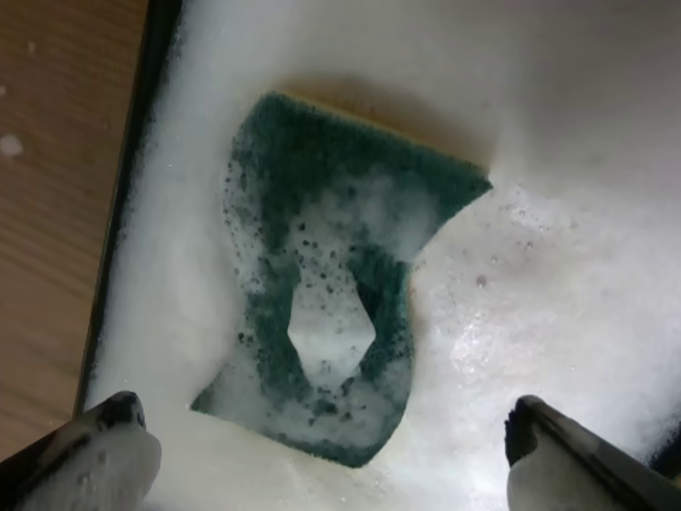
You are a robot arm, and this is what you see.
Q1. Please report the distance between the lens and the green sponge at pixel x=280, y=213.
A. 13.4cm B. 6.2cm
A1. A

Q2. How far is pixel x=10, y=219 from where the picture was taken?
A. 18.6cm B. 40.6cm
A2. A

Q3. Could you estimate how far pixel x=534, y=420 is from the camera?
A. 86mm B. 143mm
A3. A

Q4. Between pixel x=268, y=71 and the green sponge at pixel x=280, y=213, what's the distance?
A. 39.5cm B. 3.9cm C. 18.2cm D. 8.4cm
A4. B

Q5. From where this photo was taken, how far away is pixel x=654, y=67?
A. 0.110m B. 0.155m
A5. A

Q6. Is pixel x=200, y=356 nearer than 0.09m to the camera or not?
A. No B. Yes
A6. A

